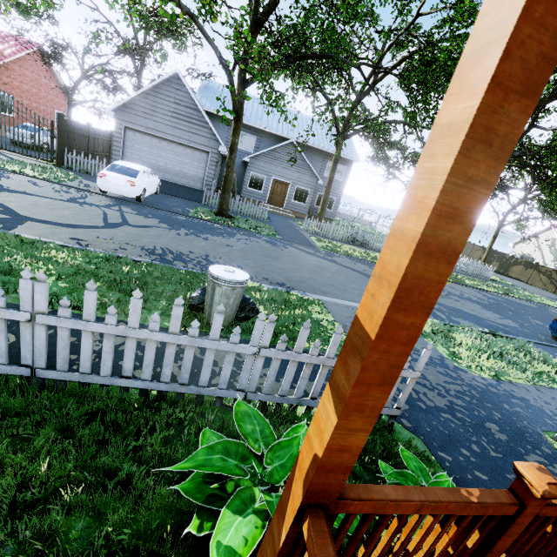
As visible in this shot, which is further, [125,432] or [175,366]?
[175,366]

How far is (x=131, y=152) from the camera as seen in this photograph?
17.1 metres

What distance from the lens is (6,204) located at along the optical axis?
301 inches

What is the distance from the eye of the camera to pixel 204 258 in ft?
26.5

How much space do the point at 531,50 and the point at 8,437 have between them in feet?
11.1

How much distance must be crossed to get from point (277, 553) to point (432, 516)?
2.28ft

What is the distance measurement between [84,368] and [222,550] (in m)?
2.03

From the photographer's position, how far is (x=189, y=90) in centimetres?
1606

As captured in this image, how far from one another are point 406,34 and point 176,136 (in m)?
13.4

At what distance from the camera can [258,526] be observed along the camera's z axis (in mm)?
1563

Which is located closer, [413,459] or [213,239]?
[413,459]

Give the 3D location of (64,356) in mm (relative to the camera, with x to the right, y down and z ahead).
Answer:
(-1976, 721, 2576)

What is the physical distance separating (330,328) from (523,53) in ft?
17.8

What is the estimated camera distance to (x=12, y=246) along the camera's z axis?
17.7ft

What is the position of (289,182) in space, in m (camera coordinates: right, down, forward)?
(0.93, -8.21, 23.77)

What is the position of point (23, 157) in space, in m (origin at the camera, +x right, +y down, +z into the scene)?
(-13.60, -6.48, 14.88)

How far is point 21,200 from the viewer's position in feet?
27.2

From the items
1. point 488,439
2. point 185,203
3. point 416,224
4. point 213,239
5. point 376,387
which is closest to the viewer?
point 416,224

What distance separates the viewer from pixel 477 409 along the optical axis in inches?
175

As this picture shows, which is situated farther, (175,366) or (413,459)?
(175,366)

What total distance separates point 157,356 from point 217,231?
868cm

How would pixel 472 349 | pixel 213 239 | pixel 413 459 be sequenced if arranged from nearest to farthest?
1. pixel 413 459
2. pixel 472 349
3. pixel 213 239

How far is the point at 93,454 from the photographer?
7.35 ft
